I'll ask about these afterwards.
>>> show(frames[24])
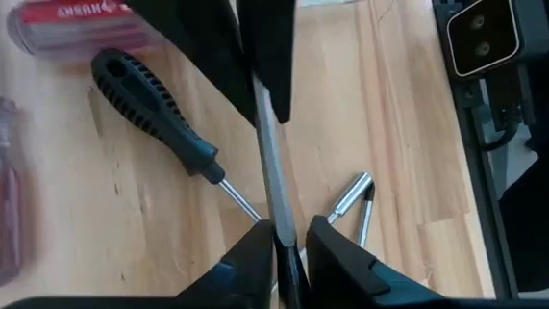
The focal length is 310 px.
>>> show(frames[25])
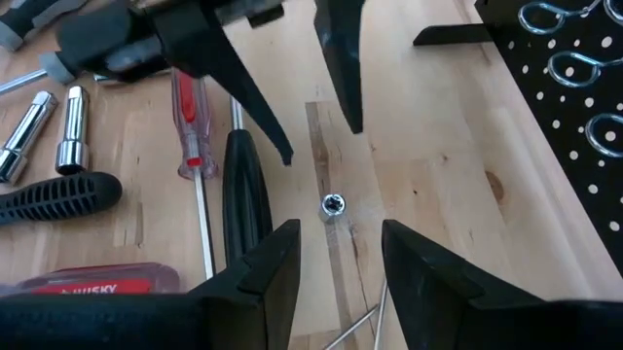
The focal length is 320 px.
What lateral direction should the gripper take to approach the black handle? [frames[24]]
left
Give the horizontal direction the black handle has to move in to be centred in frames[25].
right
